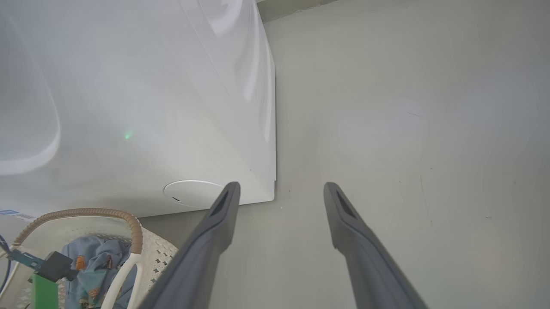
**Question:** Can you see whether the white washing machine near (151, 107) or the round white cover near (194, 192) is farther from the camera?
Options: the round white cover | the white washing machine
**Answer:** the round white cover

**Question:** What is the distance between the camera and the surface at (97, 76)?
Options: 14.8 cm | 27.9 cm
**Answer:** 14.8 cm

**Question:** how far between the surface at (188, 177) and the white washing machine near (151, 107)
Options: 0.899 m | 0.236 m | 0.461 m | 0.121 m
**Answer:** 0.121 m

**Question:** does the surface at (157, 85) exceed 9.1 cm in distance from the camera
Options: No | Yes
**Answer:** Yes

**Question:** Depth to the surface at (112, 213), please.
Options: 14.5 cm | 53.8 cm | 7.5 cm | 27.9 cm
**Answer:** 27.9 cm

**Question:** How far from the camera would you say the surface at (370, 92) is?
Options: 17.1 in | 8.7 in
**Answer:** 17.1 in

